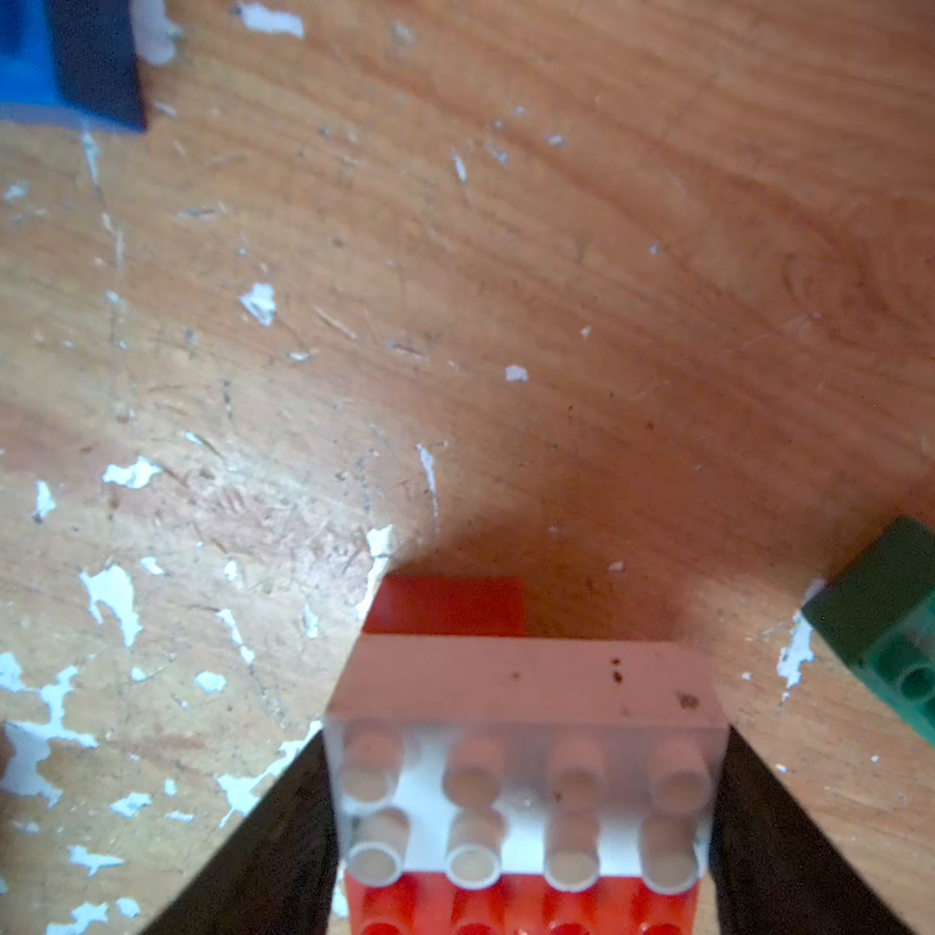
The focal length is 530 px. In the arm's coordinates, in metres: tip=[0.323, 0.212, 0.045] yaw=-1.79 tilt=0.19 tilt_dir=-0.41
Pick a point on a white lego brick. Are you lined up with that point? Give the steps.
White lego brick: pixel (513, 754)
Spot straight below the gripper: (531, 756)
Offset right in the picture: about -0.003 m
Offset up in the picture: about 0.012 m
Picture right, in the arm's axes = (cos(yaw), sin(yaw)) = (cos(-1.79), sin(-1.79)) = (-0.217, -0.976)
Picture up, in the arm's axes = (-sin(yaw), cos(yaw)) = (0.976, -0.217)
Move = offset right * picture right + offset up * picture up = -0.003 * (-0.217, -0.976) + 0.012 * (0.976, -0.217) = (0.012, 0.000) m
Target = tip + move = (0.323, 0.212) + (0.012, 0.000) = (0.335, 0.212) m
Distance to move = sqrt(0.012^2 + 0.000^2) = 0.012 m
Lined up (within 0.02 m)? 0.012 < 0.02, so yes
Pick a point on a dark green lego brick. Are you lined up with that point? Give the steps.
Dark green lego brick: pixel (919, 621)
Spot straight below the gripper: (531, 756)
Offset right in the picture: about 0.079 m
Offset up in the picture: about 0.017 m
Picture right, in the arm's axes = (cos(yaw), sin(yaw)) = (cos(-1.79), sin(-1.79)) = (-0.217, -0.976)
Picture up, in the arm's axes = (-sin(yaw), cos(yaw)) = (0.976, -0.217)
Move = offset right * picture right + offset up * picture up = 0.079 * (-0.217, -0.976) + 0.017 * (0.976, -0.217) = (-0.001, -0.081) m
Target = tip + move = (0.323, 0.212) + (-0.001, -0.081) = (0.322, 0.131) m
Distance to move = sqrt((-0.001)^2 + (-0.081)^2) = 0.081 m
Lined up (within 0.02 m)? 0.081 >= 0.02, so no
